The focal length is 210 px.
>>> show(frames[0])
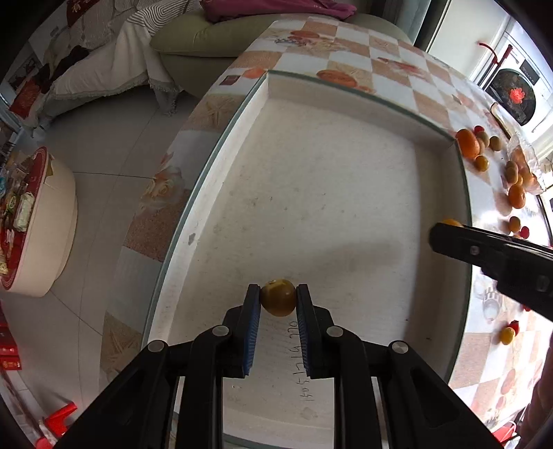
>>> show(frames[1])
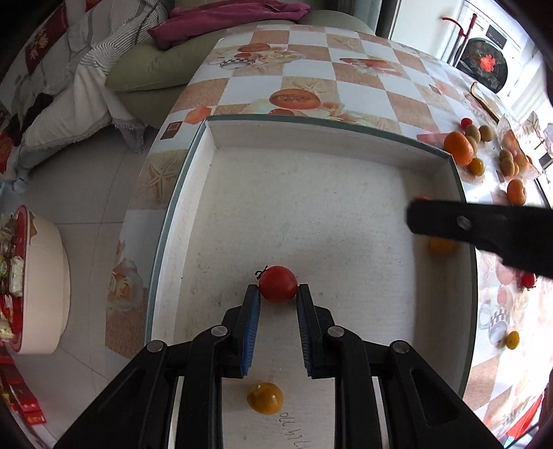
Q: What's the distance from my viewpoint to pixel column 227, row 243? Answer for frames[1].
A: Approximately 14 centimeters.
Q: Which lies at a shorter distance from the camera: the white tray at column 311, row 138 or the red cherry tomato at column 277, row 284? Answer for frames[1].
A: That would be the red cherry tomato.
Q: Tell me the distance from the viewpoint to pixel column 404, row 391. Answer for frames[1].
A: 4 centimeters or so.
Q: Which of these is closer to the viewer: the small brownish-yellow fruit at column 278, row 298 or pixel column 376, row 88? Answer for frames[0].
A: That's the small brownish-yellow fruit at column 278, row 298.
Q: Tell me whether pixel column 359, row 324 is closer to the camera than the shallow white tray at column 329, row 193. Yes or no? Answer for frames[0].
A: yes
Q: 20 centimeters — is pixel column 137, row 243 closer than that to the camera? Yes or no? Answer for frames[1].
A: yes
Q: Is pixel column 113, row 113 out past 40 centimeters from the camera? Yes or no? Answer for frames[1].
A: yes
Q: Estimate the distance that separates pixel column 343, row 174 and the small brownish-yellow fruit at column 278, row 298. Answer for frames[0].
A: That's roughly 11 centimeters.
